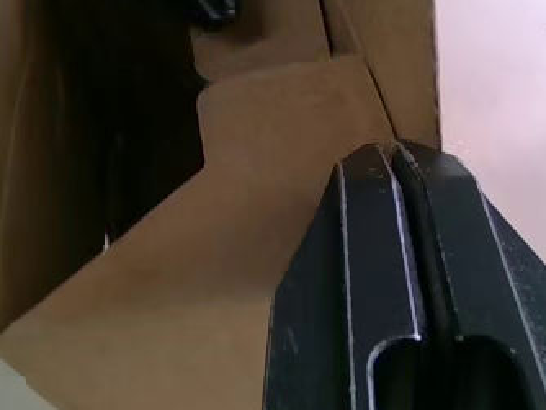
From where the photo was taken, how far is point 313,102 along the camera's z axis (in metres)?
0.108

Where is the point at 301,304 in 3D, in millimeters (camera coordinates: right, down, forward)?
(3, 10, 65)

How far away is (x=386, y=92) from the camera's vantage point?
0.106m

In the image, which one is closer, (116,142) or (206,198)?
(206,198)

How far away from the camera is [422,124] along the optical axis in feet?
0.326

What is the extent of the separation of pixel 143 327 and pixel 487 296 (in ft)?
0.177

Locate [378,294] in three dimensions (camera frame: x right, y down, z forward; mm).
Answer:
(10, 9, 63)

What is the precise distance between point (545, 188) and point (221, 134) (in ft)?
0.342

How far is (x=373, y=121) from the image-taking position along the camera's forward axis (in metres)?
0.105

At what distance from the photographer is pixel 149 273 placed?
0.096 meters

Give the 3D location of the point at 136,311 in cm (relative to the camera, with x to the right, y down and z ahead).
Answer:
(-1.9, 1.5, 9.6)

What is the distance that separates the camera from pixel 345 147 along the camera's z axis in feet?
0.340

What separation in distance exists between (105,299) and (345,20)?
0.065 m

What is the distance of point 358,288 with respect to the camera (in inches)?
2.53

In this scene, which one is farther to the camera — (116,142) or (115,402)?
(116,142)

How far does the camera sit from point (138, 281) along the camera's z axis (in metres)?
0.096

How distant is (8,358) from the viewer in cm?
9.6

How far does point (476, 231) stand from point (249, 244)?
38 millimetres

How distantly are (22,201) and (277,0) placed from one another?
6.8 cm

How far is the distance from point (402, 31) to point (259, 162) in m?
0.030
